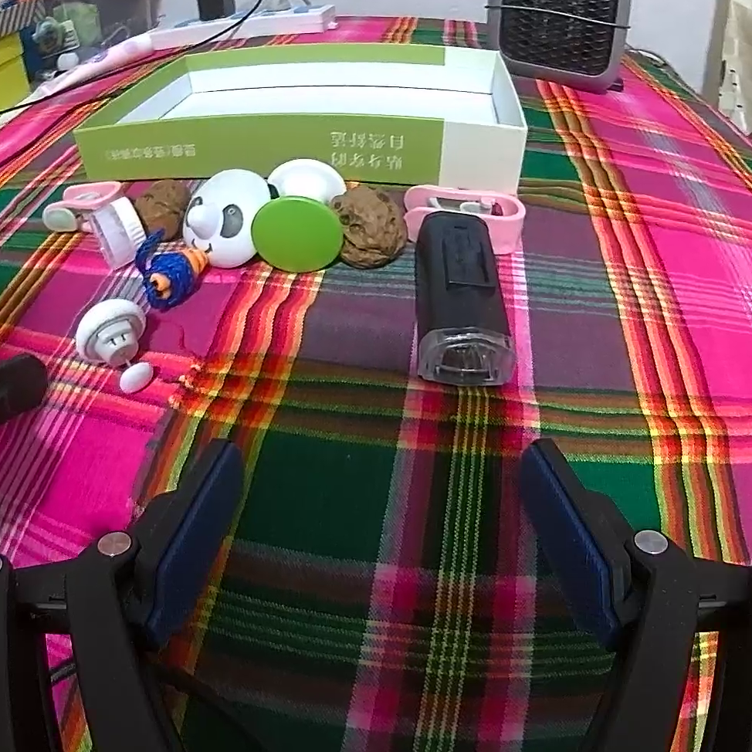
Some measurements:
the black bike light broader than 0.013 m
Answer in JSON.
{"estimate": true}
Of the pink clip at <503, 212> and the black bike light, which is a longer way from the camera? Answer in JSON.
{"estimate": "pink clip"}
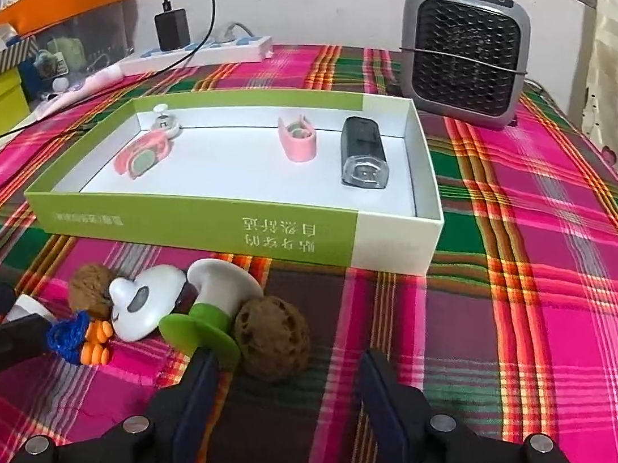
Of the white round toy at <141, 301> and the grey fan heater, which is a longer way from the camera? Answer in JSON.
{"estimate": "grey fan heater"}
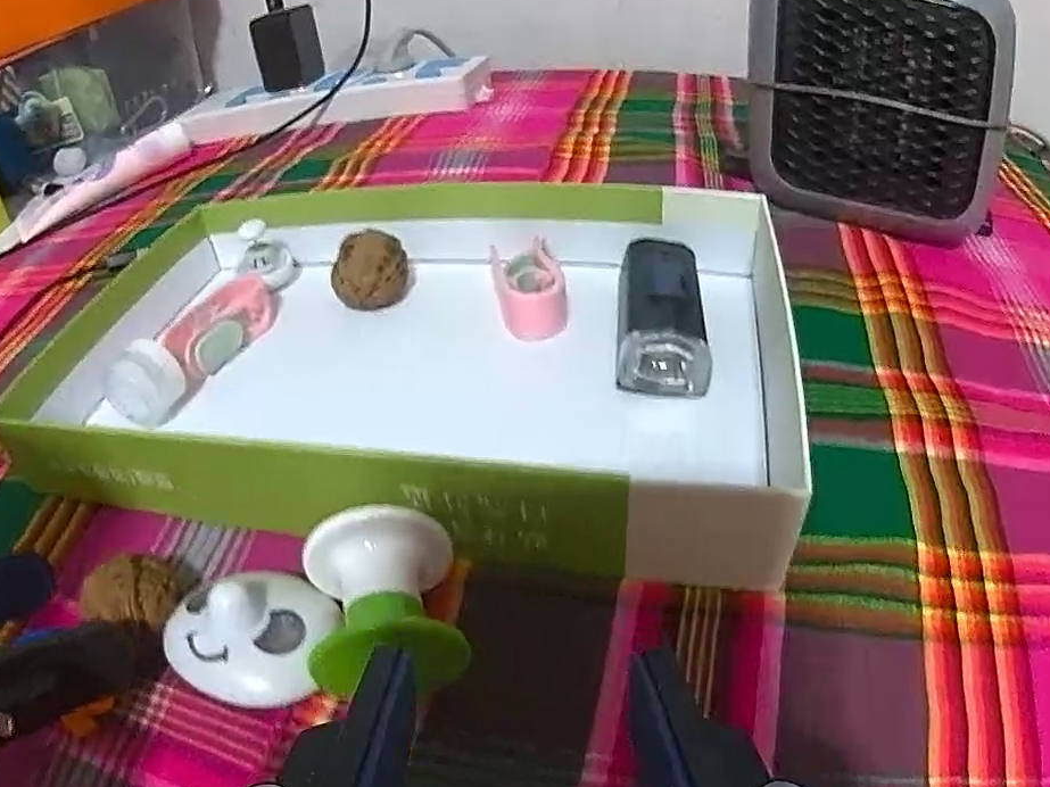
Of the green box at <700, 525> and the walnut at <371, 274>, which is a longer way from the camera? Answer in JSON.
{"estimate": "walnut"}
